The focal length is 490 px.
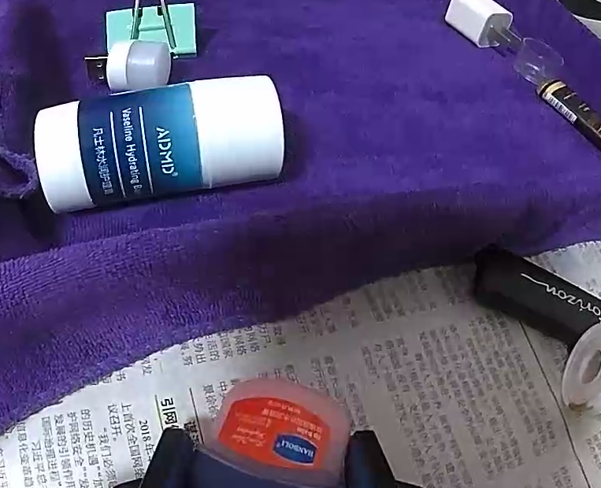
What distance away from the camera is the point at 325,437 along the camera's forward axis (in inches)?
4.20

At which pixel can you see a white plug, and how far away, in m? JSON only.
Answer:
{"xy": [473, 11], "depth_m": 0.249}

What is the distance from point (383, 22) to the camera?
25.7 centimetres

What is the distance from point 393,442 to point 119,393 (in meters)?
0.079

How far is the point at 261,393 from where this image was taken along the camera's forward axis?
4.45 inches

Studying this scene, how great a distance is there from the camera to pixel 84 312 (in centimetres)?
10.9

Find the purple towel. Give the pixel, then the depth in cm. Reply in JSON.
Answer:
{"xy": [354, 129], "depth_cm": 19.3}

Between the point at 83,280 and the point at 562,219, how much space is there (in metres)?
0.156

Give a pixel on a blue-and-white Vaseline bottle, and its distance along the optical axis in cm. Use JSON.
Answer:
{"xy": [157, 145], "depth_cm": 13.5}

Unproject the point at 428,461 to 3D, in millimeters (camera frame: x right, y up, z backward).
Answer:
(37, -60, -123)

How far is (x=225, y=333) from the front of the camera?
139mm

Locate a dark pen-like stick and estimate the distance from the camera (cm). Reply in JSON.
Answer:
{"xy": [591, 129], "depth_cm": 22.1}

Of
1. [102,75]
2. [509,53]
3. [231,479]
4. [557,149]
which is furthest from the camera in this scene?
[509,53]

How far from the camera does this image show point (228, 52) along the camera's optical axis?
0.217 meters

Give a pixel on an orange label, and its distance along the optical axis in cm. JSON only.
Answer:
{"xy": [276, 452], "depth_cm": 10.1}

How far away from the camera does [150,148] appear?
13.5 cm

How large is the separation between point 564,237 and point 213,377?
5.52 inches

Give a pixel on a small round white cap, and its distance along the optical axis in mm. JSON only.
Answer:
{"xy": [138, 64], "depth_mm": 176}

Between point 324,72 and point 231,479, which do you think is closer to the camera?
point 231,479

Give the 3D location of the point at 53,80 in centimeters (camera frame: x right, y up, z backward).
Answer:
(-10.5, 7.6, -18.4)

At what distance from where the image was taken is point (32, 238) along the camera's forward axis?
0.128m

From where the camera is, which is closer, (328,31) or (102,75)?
(102,75)

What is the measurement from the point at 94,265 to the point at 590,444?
16.0 centimetres
